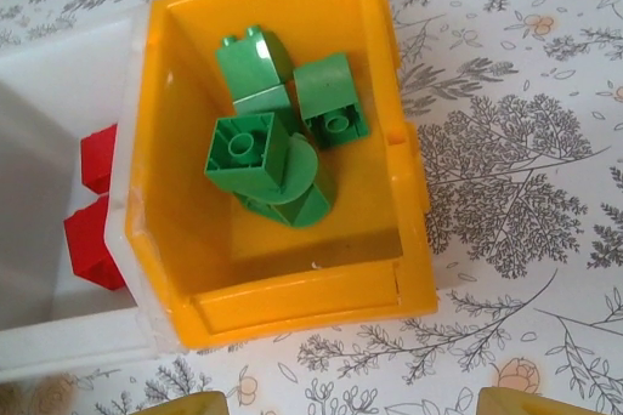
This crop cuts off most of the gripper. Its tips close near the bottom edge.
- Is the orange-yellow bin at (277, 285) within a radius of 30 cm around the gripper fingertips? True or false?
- true
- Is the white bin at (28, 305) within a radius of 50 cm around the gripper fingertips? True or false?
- true
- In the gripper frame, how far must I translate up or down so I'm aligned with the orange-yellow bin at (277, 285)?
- 3.7 cm down
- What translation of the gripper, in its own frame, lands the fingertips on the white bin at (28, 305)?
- 18.4 cm left, 8.1 cm down and 15.9 cm forward
